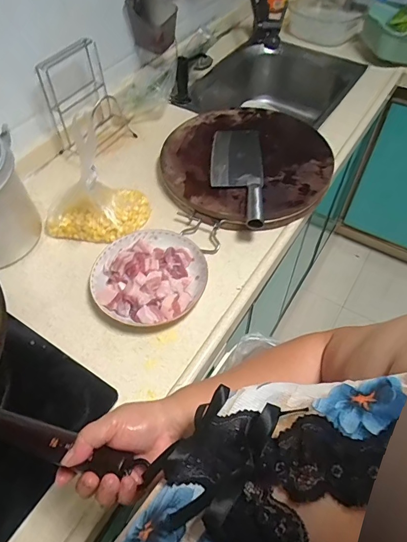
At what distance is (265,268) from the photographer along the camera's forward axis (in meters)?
0.71

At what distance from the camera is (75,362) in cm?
60.4

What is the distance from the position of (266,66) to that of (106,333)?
129.9cm

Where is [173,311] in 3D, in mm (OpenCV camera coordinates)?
(-49, 67, 622)

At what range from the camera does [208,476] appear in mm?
258

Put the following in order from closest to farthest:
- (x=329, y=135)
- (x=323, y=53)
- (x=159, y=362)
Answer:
(x=159, y=362), (x=323, y=53), (x=329, y=135)

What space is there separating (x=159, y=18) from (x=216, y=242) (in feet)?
2.21

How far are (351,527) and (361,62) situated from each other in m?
1.40

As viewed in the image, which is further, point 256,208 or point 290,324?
point 290,324

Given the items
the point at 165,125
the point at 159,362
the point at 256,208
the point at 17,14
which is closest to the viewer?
the point at 159,362

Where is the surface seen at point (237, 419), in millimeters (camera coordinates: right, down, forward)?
(25, 111, 285)

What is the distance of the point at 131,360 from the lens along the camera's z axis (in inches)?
24.05

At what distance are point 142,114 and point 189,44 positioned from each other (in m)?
0.23

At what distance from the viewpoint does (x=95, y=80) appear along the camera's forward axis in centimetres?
90.8

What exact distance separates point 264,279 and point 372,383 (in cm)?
45.5

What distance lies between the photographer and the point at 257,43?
1.28 m

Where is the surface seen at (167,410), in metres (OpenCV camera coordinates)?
(-0.036, 0.141, 0.385)

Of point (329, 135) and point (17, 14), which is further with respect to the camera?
point (329, 135)

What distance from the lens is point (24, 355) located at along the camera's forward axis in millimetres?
617

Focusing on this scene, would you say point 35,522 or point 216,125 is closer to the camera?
point 35,522

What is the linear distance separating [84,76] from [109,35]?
0.19 meters

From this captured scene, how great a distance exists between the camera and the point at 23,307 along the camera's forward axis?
66.6cm

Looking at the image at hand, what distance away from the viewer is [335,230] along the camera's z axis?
1903 millimetres
